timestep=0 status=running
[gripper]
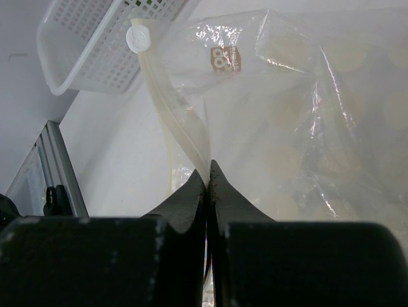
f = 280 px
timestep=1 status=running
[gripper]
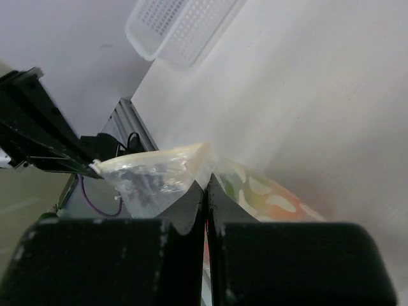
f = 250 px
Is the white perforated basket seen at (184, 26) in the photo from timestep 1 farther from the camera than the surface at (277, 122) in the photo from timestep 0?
yes
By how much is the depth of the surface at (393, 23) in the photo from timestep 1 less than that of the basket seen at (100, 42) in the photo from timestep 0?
6.9 centimeters
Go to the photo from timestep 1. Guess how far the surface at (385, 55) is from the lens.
30.2 centimeters
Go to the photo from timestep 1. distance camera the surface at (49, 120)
27.8 centimeters
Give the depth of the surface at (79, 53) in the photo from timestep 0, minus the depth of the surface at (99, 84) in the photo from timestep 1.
-20.8 centimeters
